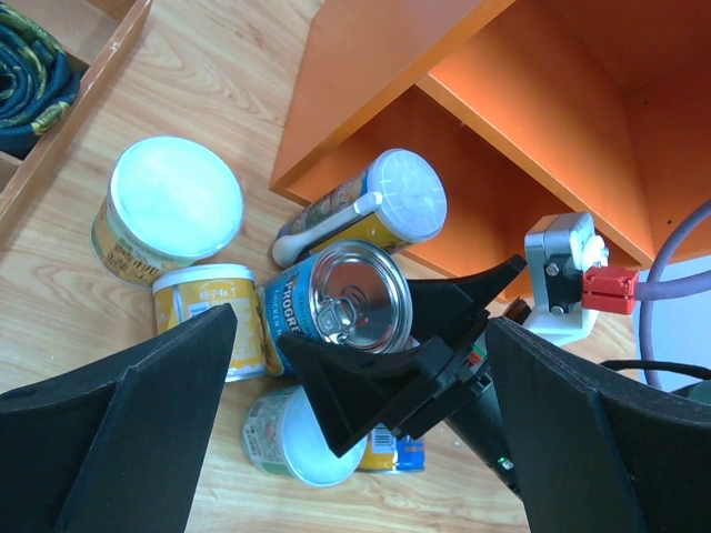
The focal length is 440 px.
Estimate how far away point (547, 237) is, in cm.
19.1
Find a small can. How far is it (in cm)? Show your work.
Location: (344, 297)
Endpoints: (263, 319), (408, 287)
Apparent size = √((408 - 263)² + (319 - 287)²) = 148 px
Actual size ≈ 10.1 cm
Distance = focal length × actual size / apparent size = 440 × 10.1 / 148 = 30.0 cm
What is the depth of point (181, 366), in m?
0.11
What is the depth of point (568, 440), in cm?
9.0
